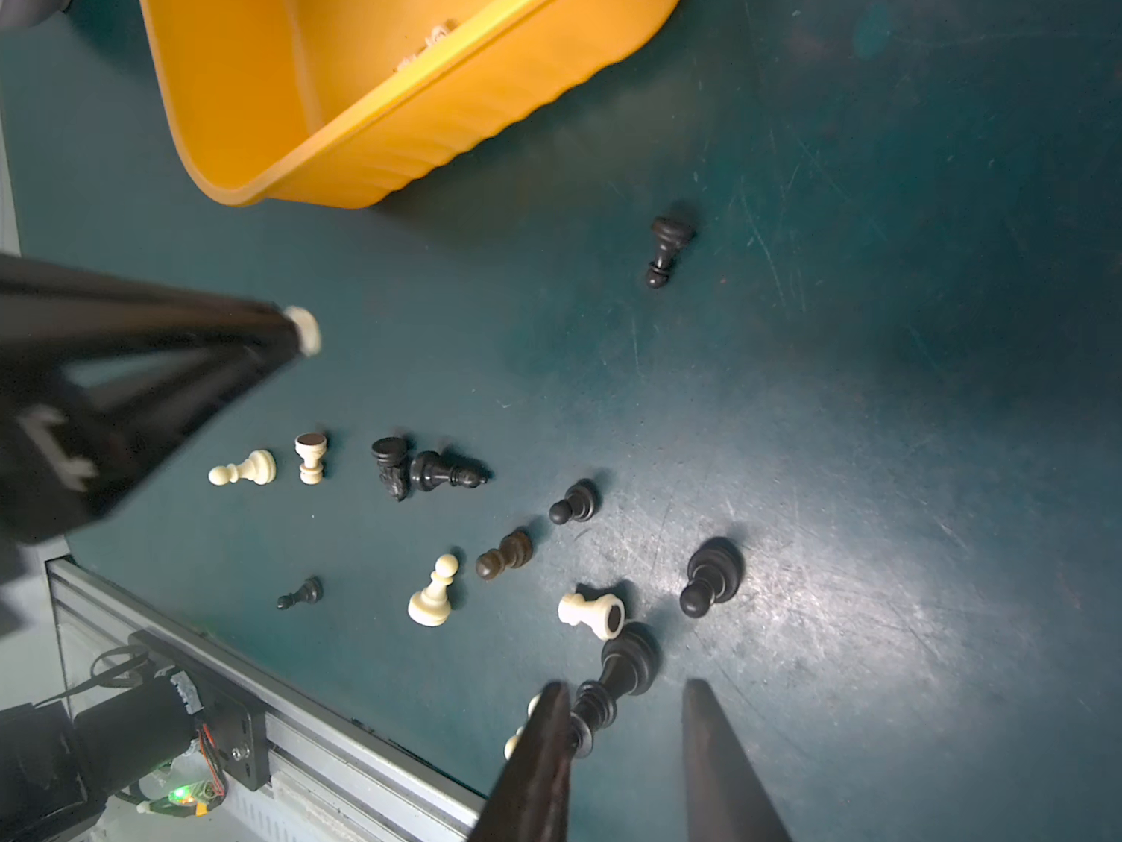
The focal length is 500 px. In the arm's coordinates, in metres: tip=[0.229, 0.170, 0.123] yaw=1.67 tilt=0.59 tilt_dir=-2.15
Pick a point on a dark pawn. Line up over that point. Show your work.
Dark pawn: pixel (717, 566)
Where the gripper would land: (750, 539)
Offset right in the picture ≈ -0.011 m
Offset up in the picture ≈ -0.009 m
Picture right, in the arm's axes = (cos(yaw), sin(yaw)) = (cos(1.67), sin(1.67)) = (-0.099, 0.995)
Picture up, in the arm's axes = (-sin(yaw), cos(yaw)) = (-0.995, -0.099)
Move = offset right × picture right + offset up × picture up = -0.011 × (-0.099, 0.995) + (-0.009) × (-0.995, -0.099) = (0.010, -0.010) m
Goal = tip + move = (0.229, 0.170) + (0.010, -0.010) = (0.239, 0.160) m
Distance to move = √(0.010² + (-0.010)²) = 0.014 m
Lined up before moving (within 0.02 m)? 0.014 < 0.02, so yes
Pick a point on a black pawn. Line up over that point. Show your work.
Black pawn: pixel (578, 507)
Where the gripper would land: (750, 539)
Offset right in the picture ≈ -0.073 m
Offset up in the picture ≈ 0.005 m
Picture right, in the arm's axes = (cos(yaw), sin(yaw)) = (cos(1.67), sin(1.67)) = (-0.099, 0.995)
Picture up, in the arm's axes = (-sin(yaw), cos(yaw)) = (-0.995, -0.099)
Move = offset right × picture right + offset up × picture up = -0.073 × (-0.099, 0.995) + 0.005 × (-0.995, -0.099) = (0.002, -0.073) m
Goal = tip + move = (0.229, 0.170) + (0.002, -0.073) = (0.231, 0.097) m
Distance to move = √(0.002² + (-0.073)²) = 0.073 m
Lined up before moving (within 0.02 m)? 0.073 ≥ 0.02, so no
